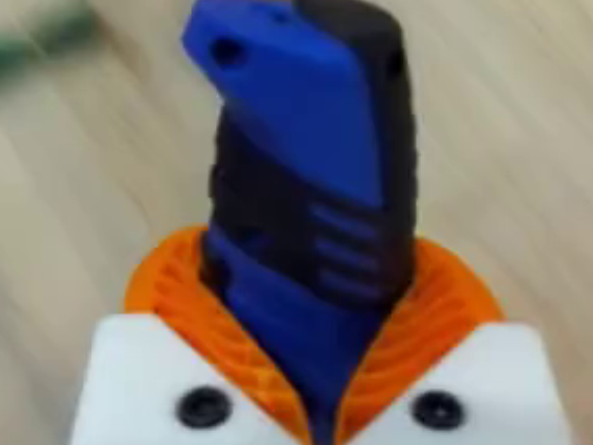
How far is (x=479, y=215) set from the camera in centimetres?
47.3

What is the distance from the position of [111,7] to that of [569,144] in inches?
12.72

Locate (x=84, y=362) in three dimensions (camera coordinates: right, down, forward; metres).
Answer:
(-0.129, 0.085, 0.466)

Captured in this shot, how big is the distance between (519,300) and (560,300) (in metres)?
0.025

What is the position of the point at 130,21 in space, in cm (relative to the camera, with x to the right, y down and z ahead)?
(-11.6, -14.0, 52.5)

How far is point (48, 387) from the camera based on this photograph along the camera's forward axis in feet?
1.519

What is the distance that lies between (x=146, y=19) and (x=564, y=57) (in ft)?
0.931

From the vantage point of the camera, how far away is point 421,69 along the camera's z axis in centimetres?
50.0

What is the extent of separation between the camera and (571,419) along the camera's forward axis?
44.1 cm

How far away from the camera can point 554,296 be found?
45.8 cm

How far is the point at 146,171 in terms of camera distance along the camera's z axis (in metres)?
0.495

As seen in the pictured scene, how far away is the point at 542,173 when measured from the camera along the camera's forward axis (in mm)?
477

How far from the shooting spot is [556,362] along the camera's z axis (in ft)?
1.474

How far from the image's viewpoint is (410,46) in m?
0.505

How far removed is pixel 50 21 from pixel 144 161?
0.127m

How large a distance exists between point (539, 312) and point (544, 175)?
0.087 metres

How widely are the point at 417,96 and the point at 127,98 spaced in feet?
0.632

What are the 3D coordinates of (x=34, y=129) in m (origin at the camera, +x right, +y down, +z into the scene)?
(-0.175, -0.062, 0.508)
